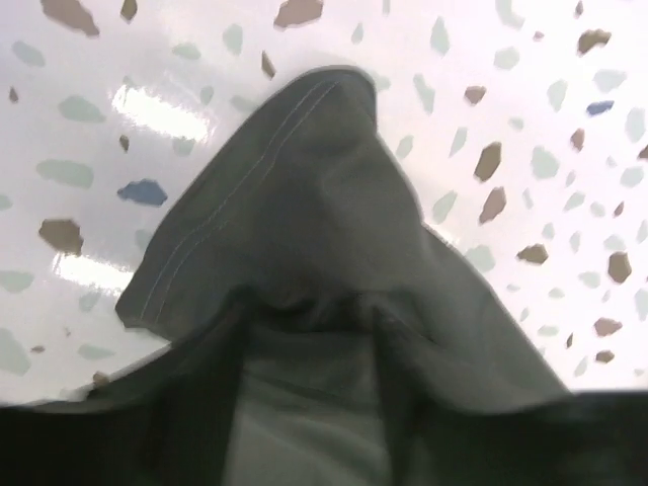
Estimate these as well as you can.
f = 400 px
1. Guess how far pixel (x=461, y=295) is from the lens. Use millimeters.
212 millimeters
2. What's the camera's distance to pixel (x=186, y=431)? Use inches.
3.6 inches
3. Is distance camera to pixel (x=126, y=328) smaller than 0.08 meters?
No
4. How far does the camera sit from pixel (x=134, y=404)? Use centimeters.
6.7 centimeters
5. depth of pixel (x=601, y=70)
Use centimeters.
20.5 centimeters
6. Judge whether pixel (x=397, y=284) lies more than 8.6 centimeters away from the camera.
Yes
